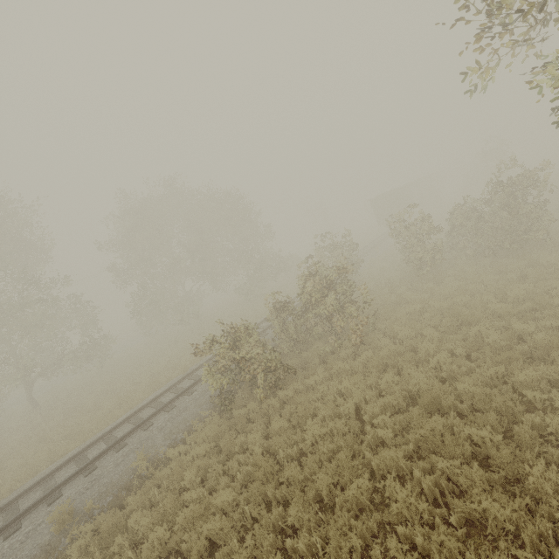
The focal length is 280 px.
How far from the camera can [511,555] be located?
4168mm

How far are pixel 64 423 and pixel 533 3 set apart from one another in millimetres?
22837

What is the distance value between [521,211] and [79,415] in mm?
26248

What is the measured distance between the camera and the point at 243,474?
24.5 feet

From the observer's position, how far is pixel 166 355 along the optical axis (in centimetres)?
2167

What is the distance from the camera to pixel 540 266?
1205 centimetres

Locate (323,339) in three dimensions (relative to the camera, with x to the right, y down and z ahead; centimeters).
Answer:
(205, 278, 1301)

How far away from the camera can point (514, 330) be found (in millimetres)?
8578

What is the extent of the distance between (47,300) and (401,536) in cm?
2216

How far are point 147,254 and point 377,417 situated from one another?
2361 cm

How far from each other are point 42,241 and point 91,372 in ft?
42.0

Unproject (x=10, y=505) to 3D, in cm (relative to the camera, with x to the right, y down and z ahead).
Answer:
(-904, 757, 938)

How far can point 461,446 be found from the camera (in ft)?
18.6

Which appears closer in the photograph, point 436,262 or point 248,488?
point 248,488

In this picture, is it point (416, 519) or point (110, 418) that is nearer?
point (416, 519)

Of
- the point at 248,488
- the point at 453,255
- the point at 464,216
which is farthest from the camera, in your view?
the point at 453,255

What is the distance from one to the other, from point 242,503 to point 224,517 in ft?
1.53

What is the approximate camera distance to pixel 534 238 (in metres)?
13.1

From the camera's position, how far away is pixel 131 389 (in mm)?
17359

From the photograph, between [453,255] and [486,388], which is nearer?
[486,388]

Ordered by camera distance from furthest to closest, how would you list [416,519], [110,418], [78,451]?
1. [110,418]
2. [78,451]
3. [416,519]

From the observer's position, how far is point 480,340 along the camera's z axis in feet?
29.1
